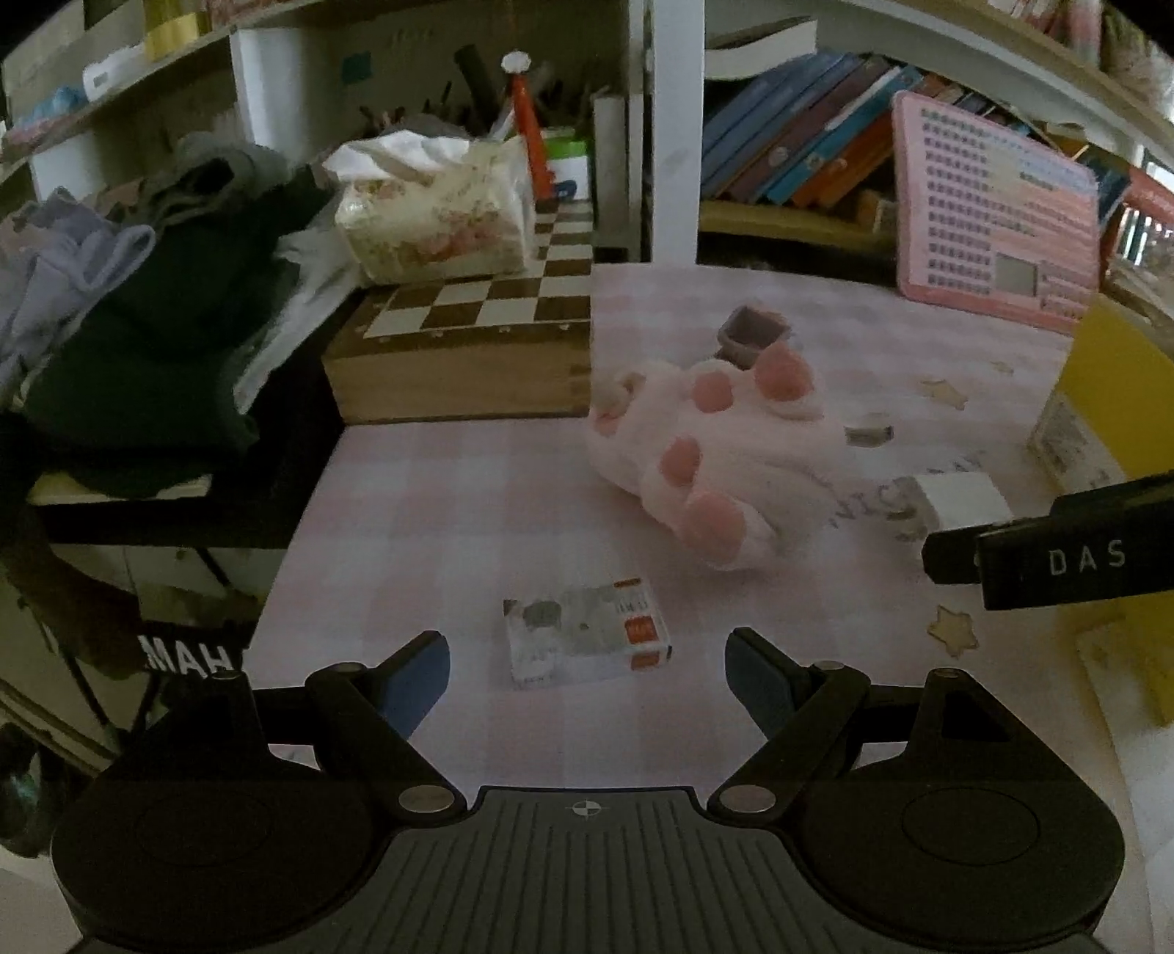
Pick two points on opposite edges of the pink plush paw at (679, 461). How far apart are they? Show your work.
Physical size ≈ 1.9 cm
Edge pixels: (670, 485), (690, 437)
Size in pixels = sqrt((690 - 670)^2 + (485 - 437)^2) = 52 px
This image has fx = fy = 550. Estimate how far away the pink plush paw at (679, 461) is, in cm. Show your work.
Distance = focal length * physical size / size in pixels = 550 * 1.9 / 52 = 20.1 cm
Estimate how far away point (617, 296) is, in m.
0.398
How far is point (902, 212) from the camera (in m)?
0.393
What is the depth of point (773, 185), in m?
0.462
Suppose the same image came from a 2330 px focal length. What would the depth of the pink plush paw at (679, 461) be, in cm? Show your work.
Distance = focal length * physical size / size in pixels = 2330 * 1.9 / 52 = 85.1 cm
